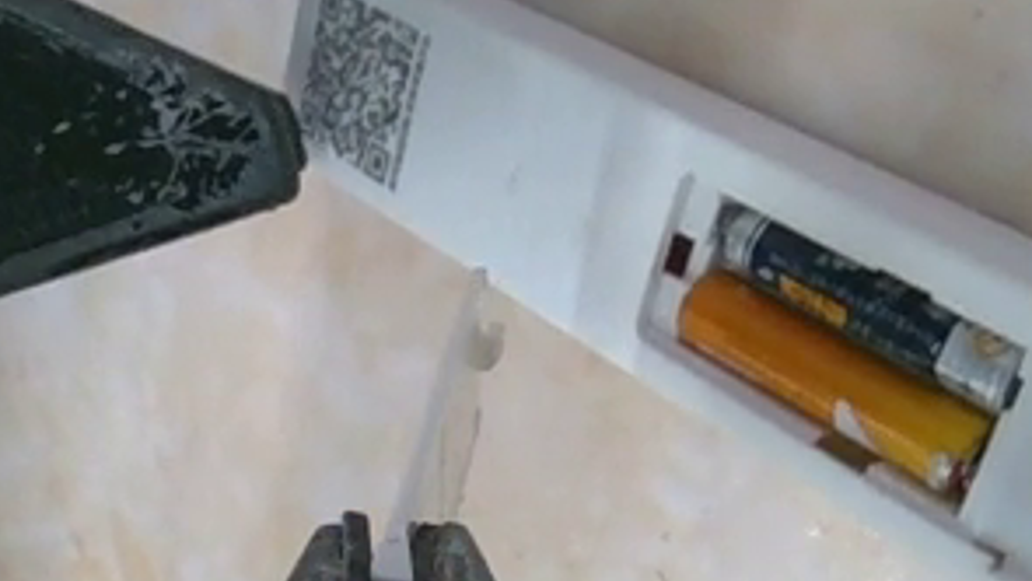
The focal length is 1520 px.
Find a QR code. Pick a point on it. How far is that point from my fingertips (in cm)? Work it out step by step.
Where the fingertips would meet: at (401, 558), depth: about 14.9 cm
QR code: at (362, 57), depth: about 24.0 cm
Ahead = object depth - fingertip depth = 24.0 - 14.9 = 9.1 cm
Right of the fingertips: about -0.9 cm
Down from the fingertips: about -6.7 cm
Straight-line distance = sqrt(ahead^2 + right^2 + down^2) = sqrt(9.1^2 + (-0.9)^2 + (-6.7)^2) = 11.3 cm
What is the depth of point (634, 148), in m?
0.199
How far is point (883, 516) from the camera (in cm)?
17.6
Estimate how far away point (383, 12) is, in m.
0.234
